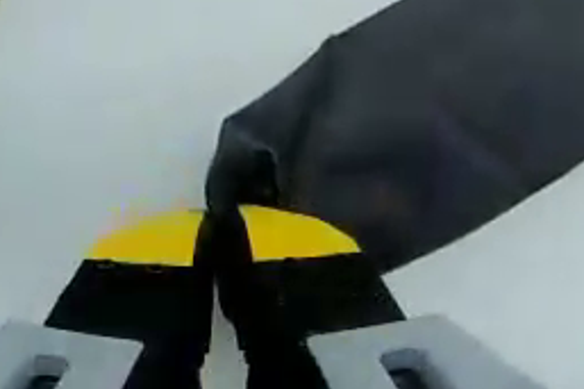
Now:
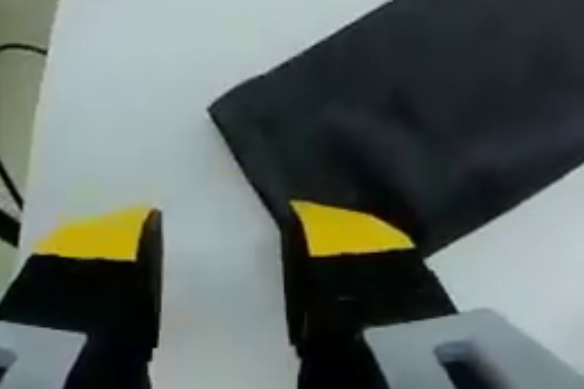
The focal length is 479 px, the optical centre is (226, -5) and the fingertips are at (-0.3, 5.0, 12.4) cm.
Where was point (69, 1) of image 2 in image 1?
[4, 11]
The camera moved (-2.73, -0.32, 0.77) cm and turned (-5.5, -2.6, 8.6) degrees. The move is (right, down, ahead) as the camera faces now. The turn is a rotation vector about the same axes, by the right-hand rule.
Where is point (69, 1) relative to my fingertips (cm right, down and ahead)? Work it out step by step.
Match in image 1: (4, 11)
Lens distortion: too large to triangulate
Depth ~ 28.0 cm
Right of the camera ~ -9.6 cm
Down from the camera ~ 0.4 cm
From the fingertips = (right, down, depth) - fingertips = (-9.6, 0.4, 28.0) - (-0.3, 5.0, 12.4) = (-9.3, -4.6, 15.6) cm
Between the fingers? no
